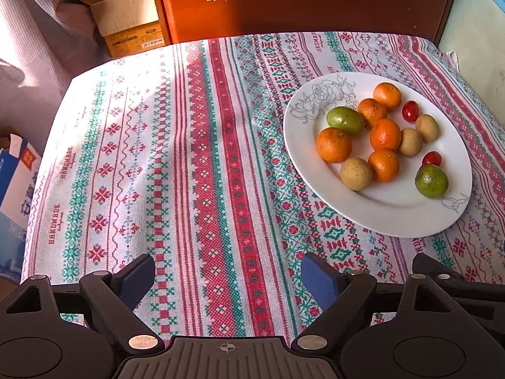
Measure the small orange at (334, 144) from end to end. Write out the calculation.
Real span ≈ 2.9 cm
Opposite edges: (334, 127), (334, 162)
Span in pixels = 162 - 127 = 35 px
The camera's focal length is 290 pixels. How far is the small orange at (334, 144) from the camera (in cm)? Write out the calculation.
Depth = focal length · real span / span in pixels = 290 · 2.9 / 35 = 24.0 cm
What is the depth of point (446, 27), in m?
0.322
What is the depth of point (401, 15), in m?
0.317
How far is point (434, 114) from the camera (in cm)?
25.9
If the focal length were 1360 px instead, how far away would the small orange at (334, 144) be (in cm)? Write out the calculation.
Depth = focal length · real span / span in pixels = 1360 · 2.9 / 35 = 112.7 cm
